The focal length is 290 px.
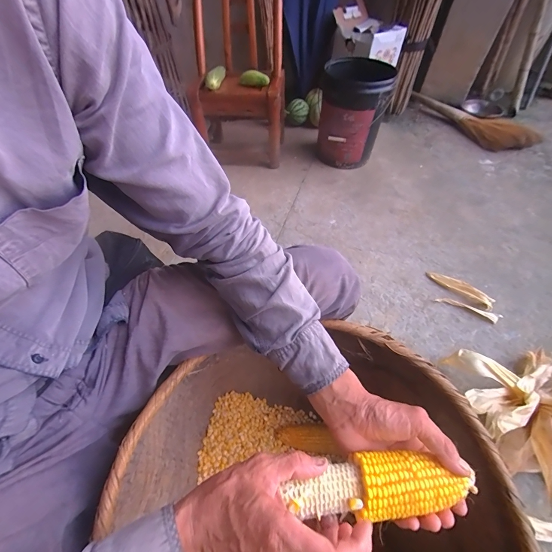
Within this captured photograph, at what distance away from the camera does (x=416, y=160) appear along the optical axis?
146.8 cm

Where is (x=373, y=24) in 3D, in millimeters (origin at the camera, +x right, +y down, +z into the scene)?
(509, -1316, 1531)

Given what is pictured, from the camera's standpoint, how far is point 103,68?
0.196m

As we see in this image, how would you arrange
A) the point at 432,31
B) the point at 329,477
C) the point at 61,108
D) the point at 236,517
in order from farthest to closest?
the point at 432,31 → the point at 329,477 → the point at 236,517 → the point at 61,108

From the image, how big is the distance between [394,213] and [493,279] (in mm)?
423

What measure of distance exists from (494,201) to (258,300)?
138.1 cm

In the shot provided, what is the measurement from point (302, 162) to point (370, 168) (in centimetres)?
32.9

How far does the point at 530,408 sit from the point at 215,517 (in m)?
0.746

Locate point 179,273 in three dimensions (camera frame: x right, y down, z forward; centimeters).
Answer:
(-13.8, -0.3, 42.0)

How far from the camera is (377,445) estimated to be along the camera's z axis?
1.023 feet

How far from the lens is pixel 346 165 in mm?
1398

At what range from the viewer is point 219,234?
12.95 inches

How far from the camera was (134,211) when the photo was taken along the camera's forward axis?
299 mm

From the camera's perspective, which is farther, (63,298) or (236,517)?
(63,298)

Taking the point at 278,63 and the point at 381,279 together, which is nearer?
the point at 381,279

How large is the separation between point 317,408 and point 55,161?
329 millimetres

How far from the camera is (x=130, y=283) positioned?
1.402 feet

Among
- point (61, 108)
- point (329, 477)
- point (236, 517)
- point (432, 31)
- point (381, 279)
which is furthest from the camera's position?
point (432, 31)

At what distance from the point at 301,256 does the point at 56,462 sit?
1.265ft

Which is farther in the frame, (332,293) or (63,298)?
(332,293)

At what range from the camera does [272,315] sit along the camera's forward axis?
0.337 m

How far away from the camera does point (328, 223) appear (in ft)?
3.830

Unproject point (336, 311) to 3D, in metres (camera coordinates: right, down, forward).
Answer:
(0.087, 0.052, 0.422)
